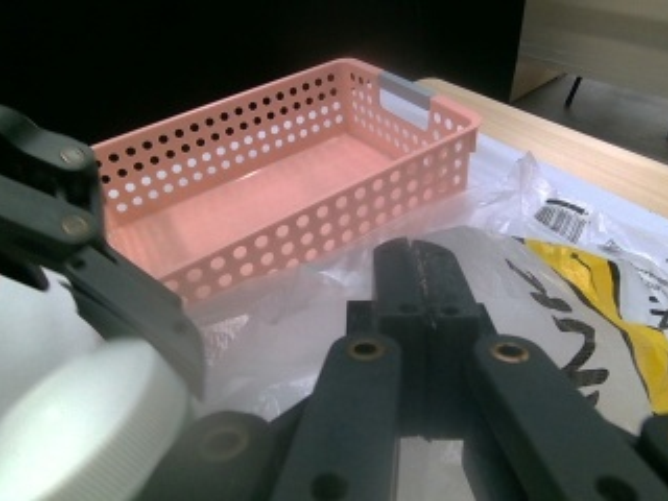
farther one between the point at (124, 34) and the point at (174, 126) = point at (124, 34)
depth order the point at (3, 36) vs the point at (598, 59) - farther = point at (598, 59)
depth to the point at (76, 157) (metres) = 0.122
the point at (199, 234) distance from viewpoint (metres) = 0.424
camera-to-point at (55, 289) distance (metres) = 0.410
